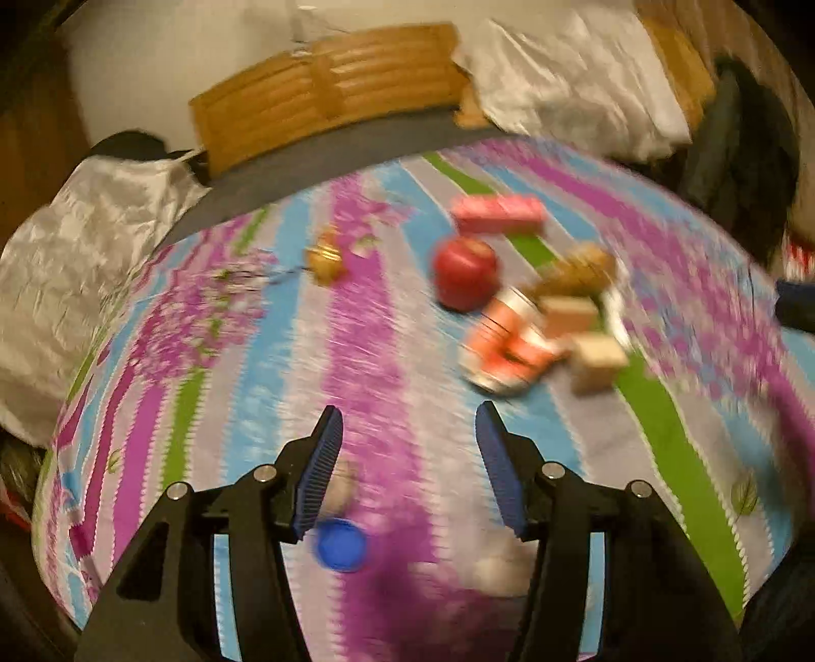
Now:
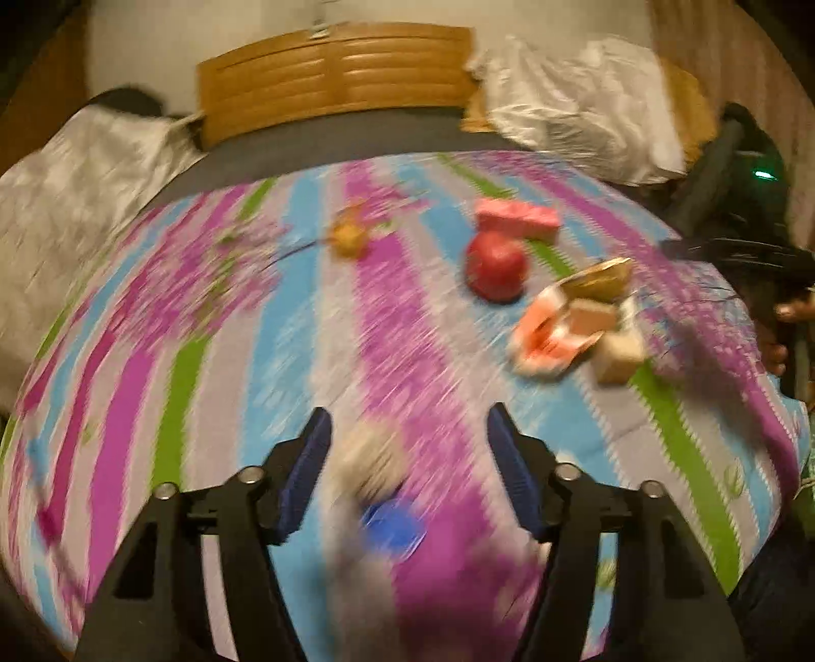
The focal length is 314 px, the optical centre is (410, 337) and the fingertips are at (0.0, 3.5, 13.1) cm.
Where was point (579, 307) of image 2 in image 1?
[552, 307]
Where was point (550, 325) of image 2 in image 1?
[517, 331]
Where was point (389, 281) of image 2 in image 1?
[363, 301]
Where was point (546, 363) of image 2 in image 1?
[512, 375]
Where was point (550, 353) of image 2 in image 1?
[517, 363]
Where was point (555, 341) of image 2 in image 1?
[523, 349]
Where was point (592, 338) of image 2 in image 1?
[567, 342]
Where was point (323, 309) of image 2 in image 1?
[302, 336]
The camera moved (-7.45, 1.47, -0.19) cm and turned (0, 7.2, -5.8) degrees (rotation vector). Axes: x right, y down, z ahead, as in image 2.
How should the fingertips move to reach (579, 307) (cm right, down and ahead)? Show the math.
Match in image 1: (552, 307)
Lens distortion: too large to triangulate
Estimated depth ~ 28.3 cm
Right of the camera ~ 17.1 cm
Down from the camera ~ -3.0 cm
From the fingertips = (right, down, depth) - fingertips = (17.1, -3.0, 28.3) - (0.0, 3.5, 13.1) = (17.1, -6.5, 15.2) cm
Would the fingertips close on that exact spot? no
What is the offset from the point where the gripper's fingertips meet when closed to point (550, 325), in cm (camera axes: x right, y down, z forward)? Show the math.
Match in image 1: (517, 331)
Lens distortion: too large to triangulate
Estimated depth ~ 27.5 cm
Right of the camera ~ 13.2 cm
Down from the camera ~ -1.1 cm
From the fingertips = (right, down, depth) - fingertips = (13.2, -1.1, 27.5) - (0.0, 3.5, 13.1) = (13.2, -4.6, 14.4) cm
Would the fingertips close on that exact spot? no
